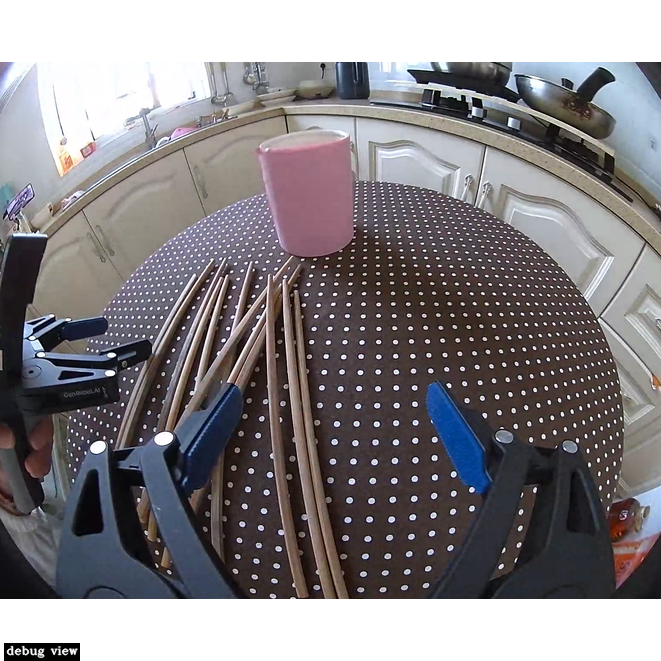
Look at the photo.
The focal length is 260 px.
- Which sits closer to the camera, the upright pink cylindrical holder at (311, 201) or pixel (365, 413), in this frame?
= pixel (365, 413)
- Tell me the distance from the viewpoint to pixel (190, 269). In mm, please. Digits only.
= 255
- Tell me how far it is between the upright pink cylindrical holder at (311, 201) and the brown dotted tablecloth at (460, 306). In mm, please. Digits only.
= 150
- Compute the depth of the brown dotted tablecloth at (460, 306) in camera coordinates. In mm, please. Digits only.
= 191
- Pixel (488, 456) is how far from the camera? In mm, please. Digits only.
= 64
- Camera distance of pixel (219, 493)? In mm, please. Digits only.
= 122
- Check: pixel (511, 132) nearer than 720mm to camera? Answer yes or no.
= Yes
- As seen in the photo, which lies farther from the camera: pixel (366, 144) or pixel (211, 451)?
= pixel (366, 144)
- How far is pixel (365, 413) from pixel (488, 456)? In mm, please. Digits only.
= 91
